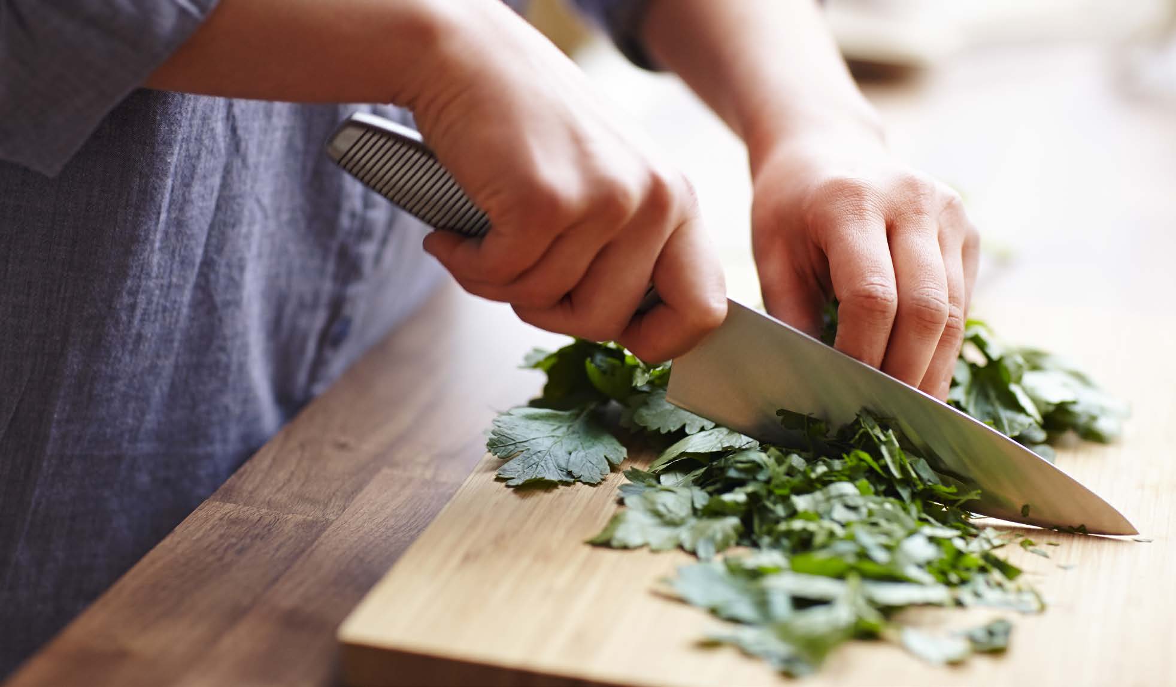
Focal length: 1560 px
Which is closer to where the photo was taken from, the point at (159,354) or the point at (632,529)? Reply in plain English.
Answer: That would be the point at (632,529).
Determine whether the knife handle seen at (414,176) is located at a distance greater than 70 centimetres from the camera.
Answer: no
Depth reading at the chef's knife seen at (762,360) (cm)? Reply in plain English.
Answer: Depth: 54.6 centimetres.
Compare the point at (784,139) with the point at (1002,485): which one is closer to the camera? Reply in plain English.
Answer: Looks like the point at (1002,485).
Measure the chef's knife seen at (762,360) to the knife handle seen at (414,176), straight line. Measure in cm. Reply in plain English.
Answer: About 13.8 centimetres.
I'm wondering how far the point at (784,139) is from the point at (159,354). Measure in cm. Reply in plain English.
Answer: I get 25.8 centimetres.
